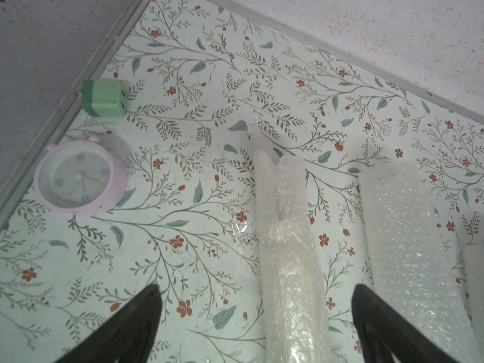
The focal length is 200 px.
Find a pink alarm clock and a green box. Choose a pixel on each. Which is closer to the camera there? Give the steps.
Pink alarm clock: at (80, 178), depth ≈ 24.3 cm
Green box: at (102, 92), depth ≈ 27.6 cm
Depths: 24.3 < 27.6
Answer: pink alarm clock
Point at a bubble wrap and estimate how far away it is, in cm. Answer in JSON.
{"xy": [411, 269], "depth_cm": 24.1}
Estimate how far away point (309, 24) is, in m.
0.386
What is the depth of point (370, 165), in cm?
34.3
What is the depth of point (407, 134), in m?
0.370
